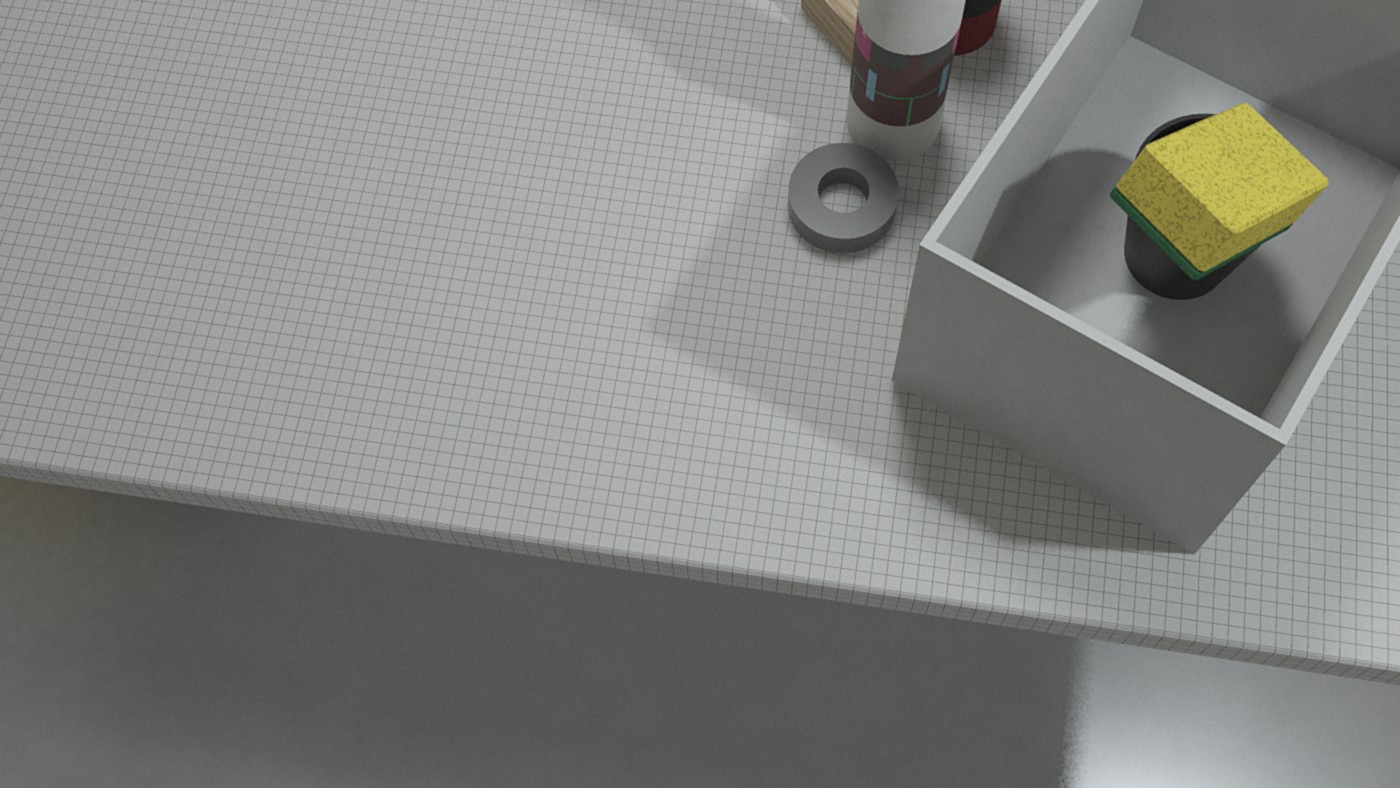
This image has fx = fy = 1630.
### How far does the sponge at (1218, 189) lie from the point of view of this shot?
83.9 centimetres

### Is distance camera to the point at (298, 719) smaller than 300 centimetres?
yes

### From where this photo was taken, how far away is the point at (1278, 128)?
103.6 centimetres

